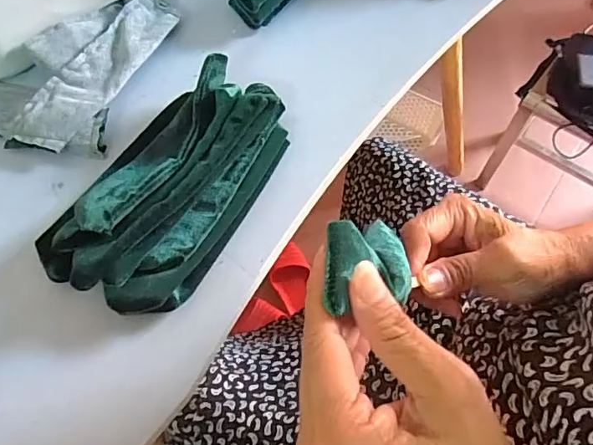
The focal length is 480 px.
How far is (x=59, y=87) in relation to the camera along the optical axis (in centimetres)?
36.5

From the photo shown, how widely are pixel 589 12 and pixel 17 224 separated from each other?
1542mm

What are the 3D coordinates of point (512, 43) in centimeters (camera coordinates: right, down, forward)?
(61.3, -51.5, 131.7)

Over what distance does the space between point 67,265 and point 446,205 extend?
250mm

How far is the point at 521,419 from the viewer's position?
1.040ft

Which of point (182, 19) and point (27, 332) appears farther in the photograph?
point (182, 19)

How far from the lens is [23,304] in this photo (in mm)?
307

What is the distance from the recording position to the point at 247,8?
405mm

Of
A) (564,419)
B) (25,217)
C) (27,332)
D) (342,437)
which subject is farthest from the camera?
(25,217)

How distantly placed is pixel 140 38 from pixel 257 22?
10.6cm

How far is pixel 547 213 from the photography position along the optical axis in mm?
1075

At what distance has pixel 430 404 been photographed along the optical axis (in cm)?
20.1

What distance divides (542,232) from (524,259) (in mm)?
46

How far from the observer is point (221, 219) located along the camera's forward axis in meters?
0.32

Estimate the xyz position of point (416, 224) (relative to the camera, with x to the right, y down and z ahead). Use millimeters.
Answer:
(77, -1, 316)

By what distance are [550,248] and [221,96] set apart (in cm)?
24.7

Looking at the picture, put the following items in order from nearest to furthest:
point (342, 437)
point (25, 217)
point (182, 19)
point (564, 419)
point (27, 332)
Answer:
point (342, 437) → point (564, 419) → point (27, 332) → point (25, 217) → point (182, 19)

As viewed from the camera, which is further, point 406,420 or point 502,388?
point 502,388

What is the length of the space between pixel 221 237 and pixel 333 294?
132 mm

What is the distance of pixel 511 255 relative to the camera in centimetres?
30.1

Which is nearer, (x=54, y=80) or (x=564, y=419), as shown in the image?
(x=564, y=419)

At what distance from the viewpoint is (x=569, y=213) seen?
106.0cm

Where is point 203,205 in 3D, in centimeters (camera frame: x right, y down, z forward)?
(-6.4, -1.4, 32.6)
